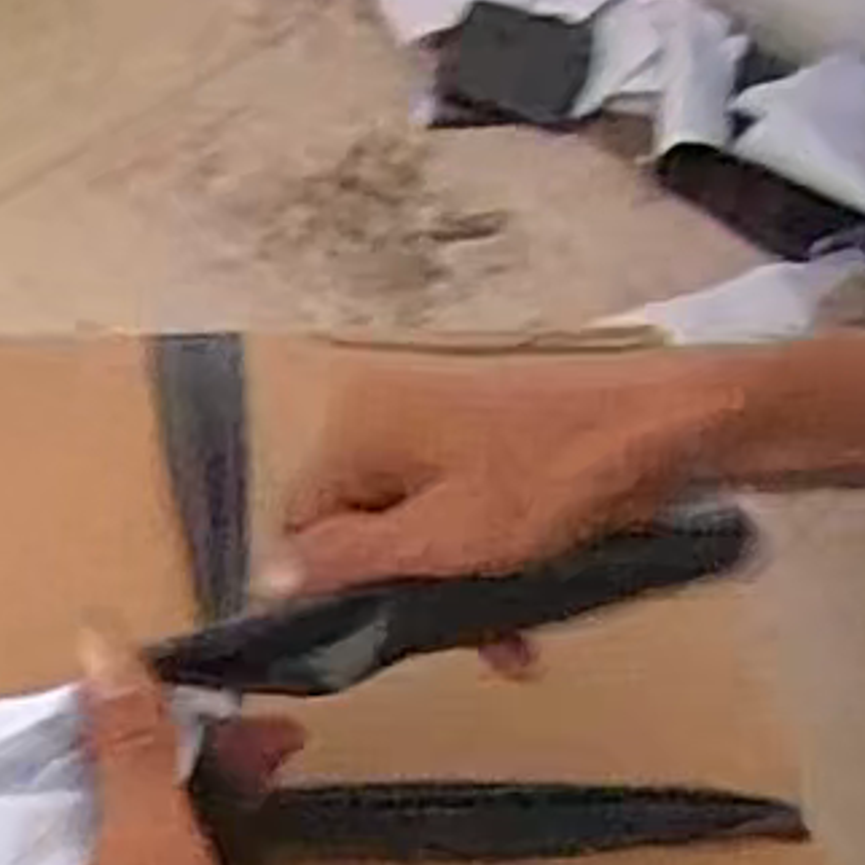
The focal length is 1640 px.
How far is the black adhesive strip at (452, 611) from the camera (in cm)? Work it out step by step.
Endpoints: (159, 680), (756, 538)
Actual span ≈ 17.6 cm
Apparent span = √((756 - 159)² + (680 - 538)²) = 614 px
Distance = focal length × actual span / apparent span = 1640 × 17.6 / 614 = 47.0 cm
